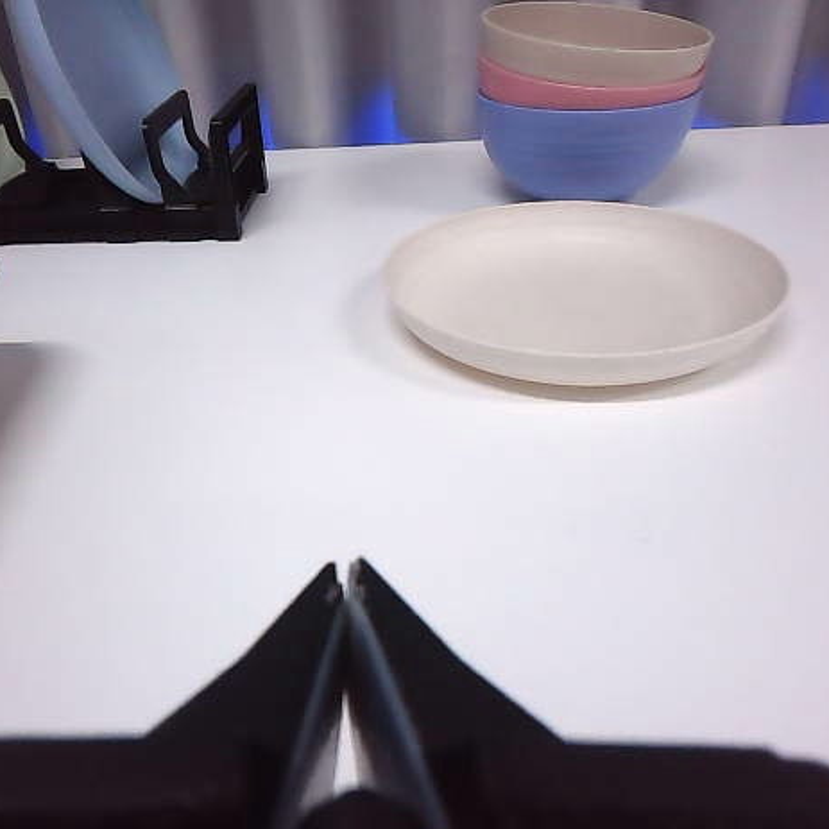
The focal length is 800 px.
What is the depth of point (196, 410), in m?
0.383
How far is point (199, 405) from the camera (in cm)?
38.8
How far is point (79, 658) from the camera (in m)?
0.262
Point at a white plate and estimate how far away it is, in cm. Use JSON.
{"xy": [557, 294], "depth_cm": 45.2}
